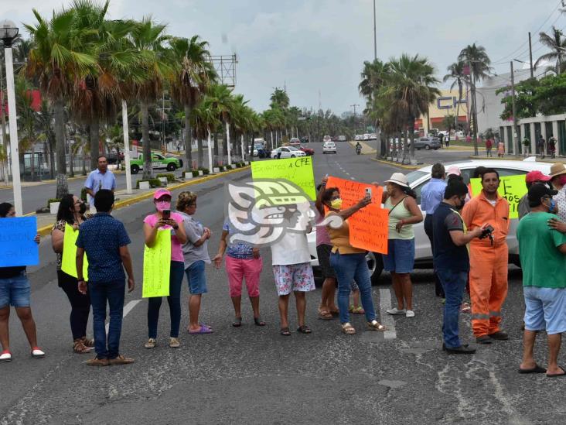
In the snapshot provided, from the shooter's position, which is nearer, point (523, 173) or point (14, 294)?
point (14, 294)

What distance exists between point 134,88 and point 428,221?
29.1 m

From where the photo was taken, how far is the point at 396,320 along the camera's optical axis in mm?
9344

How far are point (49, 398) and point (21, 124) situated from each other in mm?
66090

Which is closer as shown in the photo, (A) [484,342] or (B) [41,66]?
(A) [484,342]

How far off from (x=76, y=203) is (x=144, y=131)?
33.9m

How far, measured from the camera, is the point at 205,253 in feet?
28.9

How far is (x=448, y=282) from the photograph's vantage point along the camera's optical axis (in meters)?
7.79

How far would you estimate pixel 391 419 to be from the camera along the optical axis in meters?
5.89

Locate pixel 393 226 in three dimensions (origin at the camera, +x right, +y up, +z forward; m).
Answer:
(1.30, -0.16, 9.59)

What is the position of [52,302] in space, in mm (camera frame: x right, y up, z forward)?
(-3238, -1262, 11500)

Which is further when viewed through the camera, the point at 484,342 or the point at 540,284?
the point at 484,342

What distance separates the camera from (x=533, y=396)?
6.29 metres

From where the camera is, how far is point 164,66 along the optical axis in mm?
37750

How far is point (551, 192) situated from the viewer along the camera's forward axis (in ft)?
22.6

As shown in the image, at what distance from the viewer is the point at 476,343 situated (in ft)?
26.7

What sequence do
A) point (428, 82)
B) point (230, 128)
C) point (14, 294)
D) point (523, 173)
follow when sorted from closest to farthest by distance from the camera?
point (14, 294) → point (523, 173) → point (428, 82) → point (230, 128)

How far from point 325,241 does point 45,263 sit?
8.34 meters

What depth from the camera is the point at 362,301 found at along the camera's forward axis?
8758 millimetres

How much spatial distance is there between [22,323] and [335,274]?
340 centimetres

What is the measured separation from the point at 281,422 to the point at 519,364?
254 cm

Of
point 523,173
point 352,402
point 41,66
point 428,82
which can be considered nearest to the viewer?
point 352,402

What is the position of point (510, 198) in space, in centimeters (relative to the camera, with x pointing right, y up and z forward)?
(290, 18, 1039)
